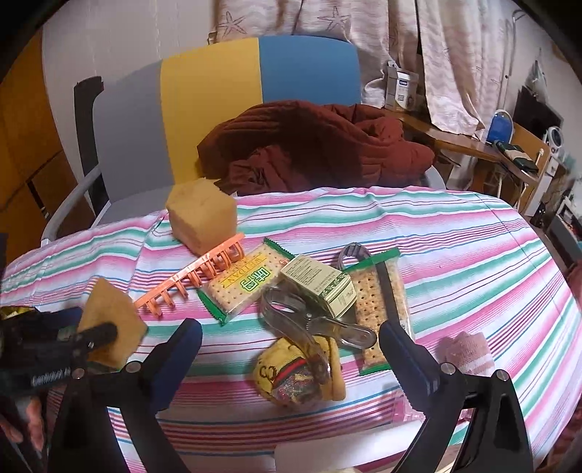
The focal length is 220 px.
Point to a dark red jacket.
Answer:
(313, 145)

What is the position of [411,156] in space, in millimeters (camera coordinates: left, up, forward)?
(-280, 223, 426)

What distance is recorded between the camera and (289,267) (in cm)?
22.6

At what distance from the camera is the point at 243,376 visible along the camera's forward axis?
177 millimetres

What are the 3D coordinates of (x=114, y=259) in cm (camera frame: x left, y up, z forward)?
(26.7, -0.9, 26.4)

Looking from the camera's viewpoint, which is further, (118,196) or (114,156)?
(118,196)

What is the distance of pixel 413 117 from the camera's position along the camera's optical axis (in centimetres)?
78.8

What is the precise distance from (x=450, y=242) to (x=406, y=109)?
0.935 meters

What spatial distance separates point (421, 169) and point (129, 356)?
639mm

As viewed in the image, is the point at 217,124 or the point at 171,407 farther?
the point at 217,124

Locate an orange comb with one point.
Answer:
(192, 278)

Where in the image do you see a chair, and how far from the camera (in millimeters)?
(218, 102), 625 millimeters

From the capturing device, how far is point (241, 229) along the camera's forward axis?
301mm

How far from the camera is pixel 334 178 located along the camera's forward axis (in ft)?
1.519

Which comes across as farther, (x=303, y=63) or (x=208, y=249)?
(x=303, y=63)

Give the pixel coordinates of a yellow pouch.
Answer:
(302,374)

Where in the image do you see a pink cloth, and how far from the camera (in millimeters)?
(465,351), 146 millimeters

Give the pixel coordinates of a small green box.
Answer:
(320, 285)

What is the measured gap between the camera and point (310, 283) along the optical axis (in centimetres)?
19.8

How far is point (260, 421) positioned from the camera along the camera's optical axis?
148mm

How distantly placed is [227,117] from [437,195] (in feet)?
2.291

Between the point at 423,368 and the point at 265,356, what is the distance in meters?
0.121

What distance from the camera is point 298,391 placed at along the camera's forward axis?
136mm
